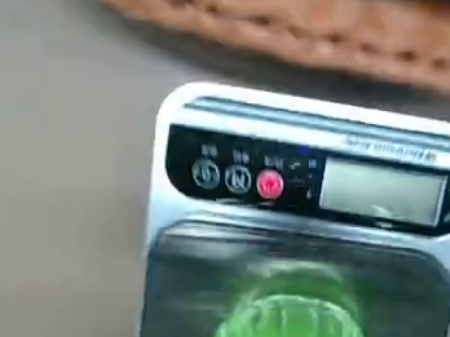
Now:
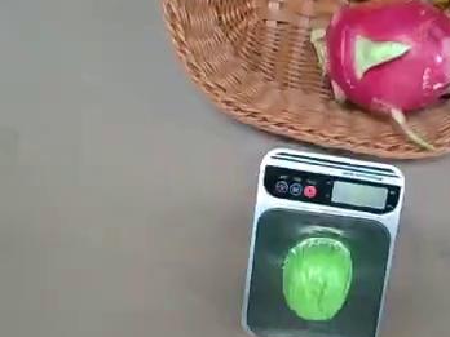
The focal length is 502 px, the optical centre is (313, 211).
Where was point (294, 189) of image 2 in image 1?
[234, 178]
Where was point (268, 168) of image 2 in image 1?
[175, 131]
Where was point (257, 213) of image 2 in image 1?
[152, 229]
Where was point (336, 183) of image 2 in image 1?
[331, 167]
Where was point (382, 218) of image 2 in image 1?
[434, 246]
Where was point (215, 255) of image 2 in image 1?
[70, 320]
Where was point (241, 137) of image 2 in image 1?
[119, 64]
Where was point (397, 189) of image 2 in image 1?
out of view
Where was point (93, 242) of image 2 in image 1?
out of view
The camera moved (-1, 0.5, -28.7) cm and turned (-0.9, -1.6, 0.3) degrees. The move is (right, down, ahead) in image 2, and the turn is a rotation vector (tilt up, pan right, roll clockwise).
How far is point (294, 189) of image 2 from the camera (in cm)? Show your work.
Match in image 1: (234, 178)
Lens distortion: small
Without the rotation = (234, 178) rotated by (0.9, 1.6, -0.3) degrees = (248, 171)
Parallax in x = 248 − 294 = -46 px
Pixels from centre = 248 − 313 = -65 px
Depth = (focal length × move right − pixels from centre × move ahead) ÷ parallax = (502 × (-1) − (-65) × (-28.7)) ÷ (-46) = (-502 − 1865.5) ÷ (-46) = -2367.5 ÷ (-46) = 51.5 cm
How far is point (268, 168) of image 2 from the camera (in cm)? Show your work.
Match in image 1: (175, 131)
Lens distortion: small
Without the rotation = (175, 131) rotated by (0.9, 1.6, -0.3) degrees = (189, 124)
Parallax in x = 189 − 268 = -79 px
Pixels from centre = 189 − 313 = -124 px
Depth = (focal length × move right − pixels from centre × move ahead) ÷ parallax = (502 × (-1) − (-124) × (-28.7)) ÷ (-79) = (-502 − 3558.8) ÷ (-79) = -4060.8 ÷ (-79) = 51.4 cm
